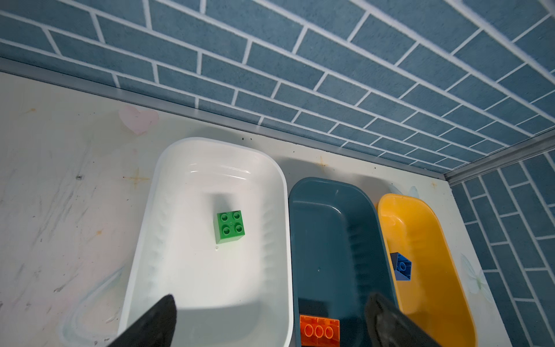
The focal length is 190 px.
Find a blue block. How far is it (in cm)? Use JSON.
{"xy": [401, 263], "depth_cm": 33.4}
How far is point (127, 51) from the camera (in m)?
0.28
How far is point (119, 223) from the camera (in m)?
0.24
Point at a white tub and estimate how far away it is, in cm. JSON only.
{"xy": [228, 282], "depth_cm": 26.3}
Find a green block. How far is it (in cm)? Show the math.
Position in the image: (230, 232)
Endpoints: (218, 228), (242, 224)
Size in the image = sqrt((242 - 218)^2 + (228 - 224)^2) = 24 px
True size: about 3.1 cm
Distance = focal length * true size / size in the image = 190 * 3.1 / 24 = 24.5 cm
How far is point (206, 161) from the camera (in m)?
0.29
